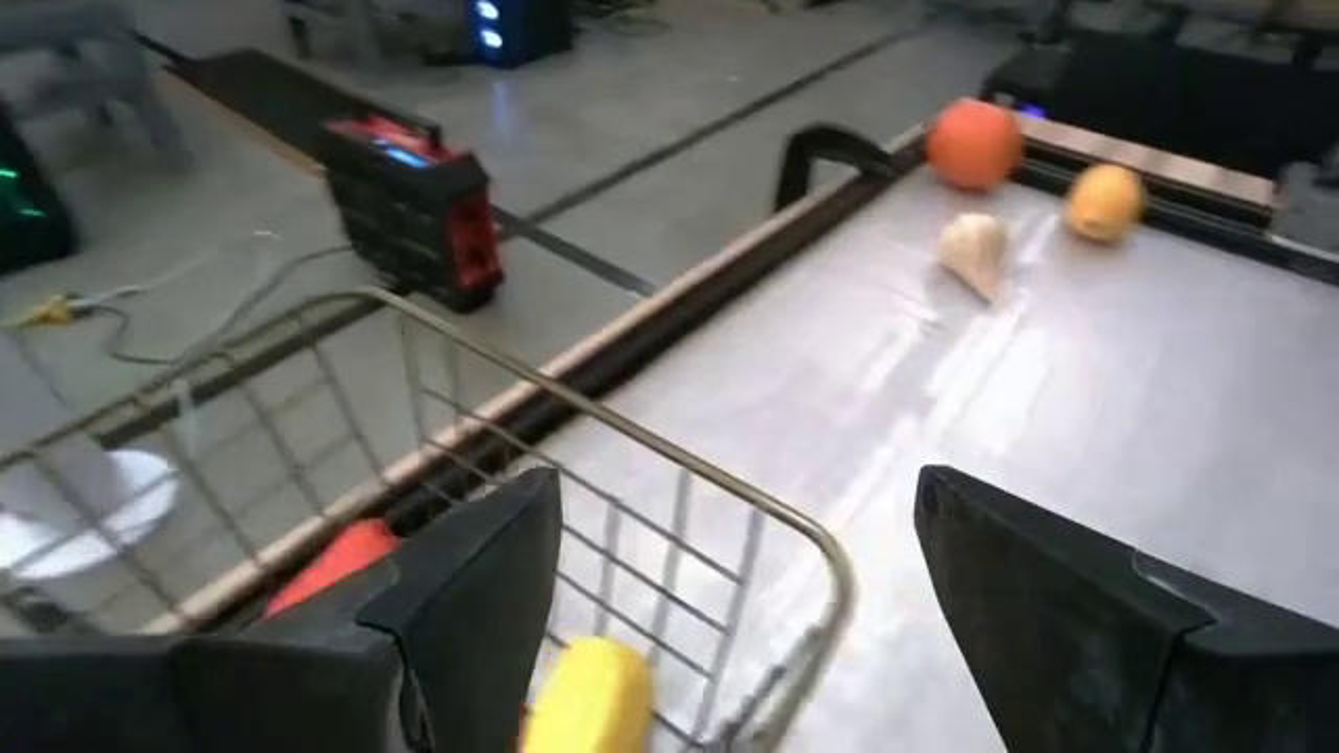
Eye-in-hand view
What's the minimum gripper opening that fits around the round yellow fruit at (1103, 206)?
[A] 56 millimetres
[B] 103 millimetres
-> A
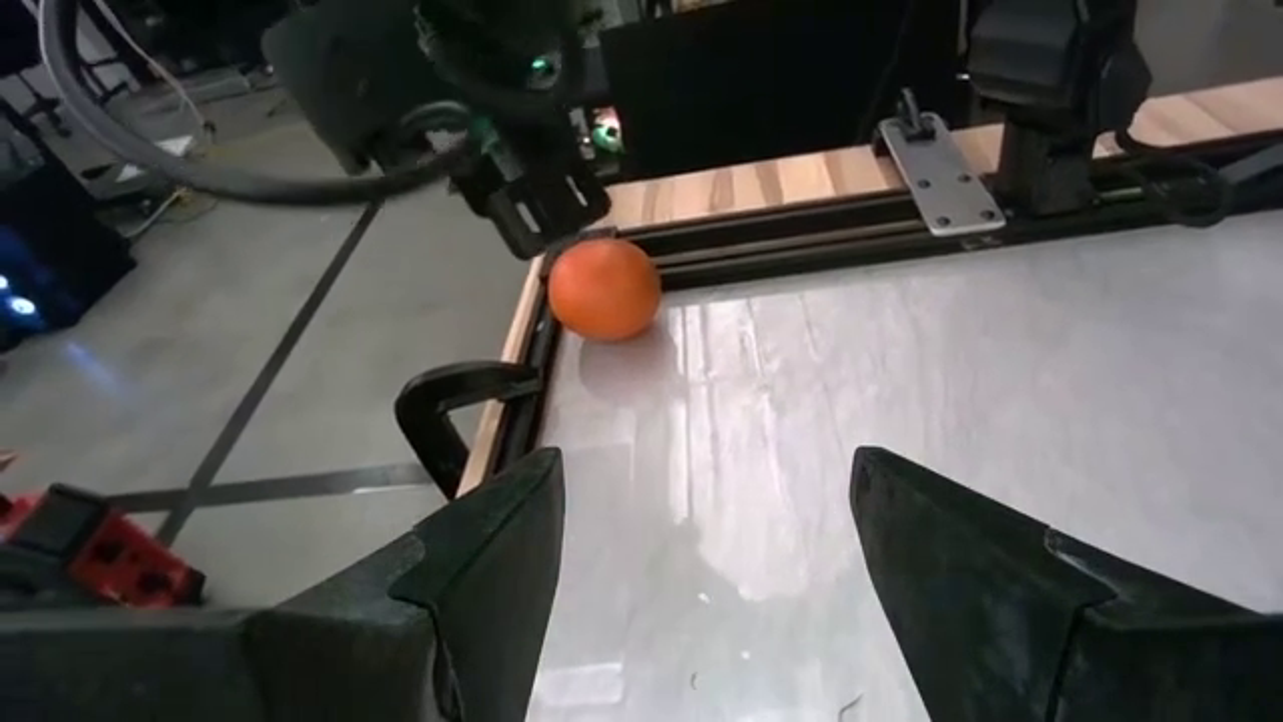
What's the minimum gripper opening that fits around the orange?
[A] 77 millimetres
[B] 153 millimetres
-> A
